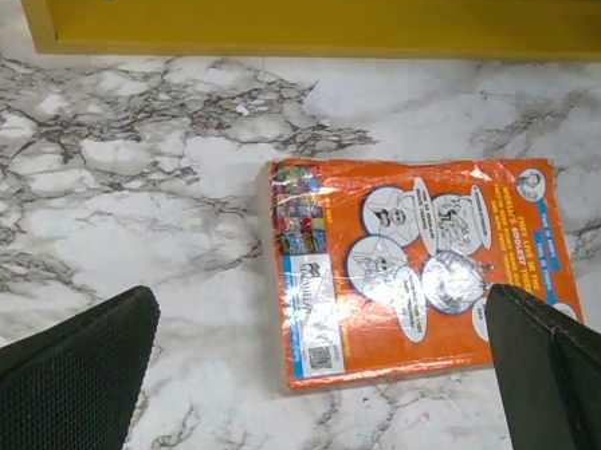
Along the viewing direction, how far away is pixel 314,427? approx. 33 centimetres
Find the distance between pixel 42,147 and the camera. approx. 34 centimetres
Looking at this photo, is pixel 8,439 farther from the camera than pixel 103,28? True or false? false
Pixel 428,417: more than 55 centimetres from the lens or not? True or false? false
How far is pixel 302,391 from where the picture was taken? approx. 33 centimetres
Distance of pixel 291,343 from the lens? approx. 31 centimetres
